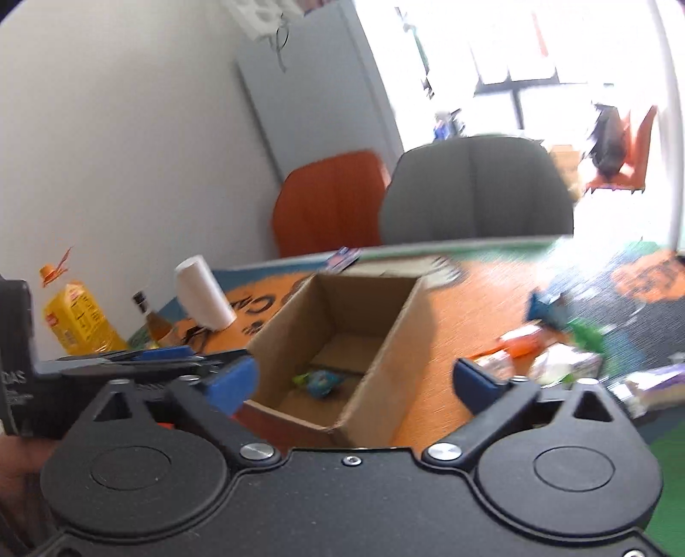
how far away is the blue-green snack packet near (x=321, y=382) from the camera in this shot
34.7 centimetres

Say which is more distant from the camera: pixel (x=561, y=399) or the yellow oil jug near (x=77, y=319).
the yellow oil jug near (x=77, y=319)

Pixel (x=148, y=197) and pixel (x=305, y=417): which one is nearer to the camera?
pixel (x=305, y=417)

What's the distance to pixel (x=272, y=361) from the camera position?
34.9 centimetres

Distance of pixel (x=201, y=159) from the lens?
92.3 centimetres

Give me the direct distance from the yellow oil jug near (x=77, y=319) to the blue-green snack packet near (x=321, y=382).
42.8 centimetres

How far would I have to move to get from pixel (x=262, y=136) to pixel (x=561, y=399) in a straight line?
128.5 centimetres

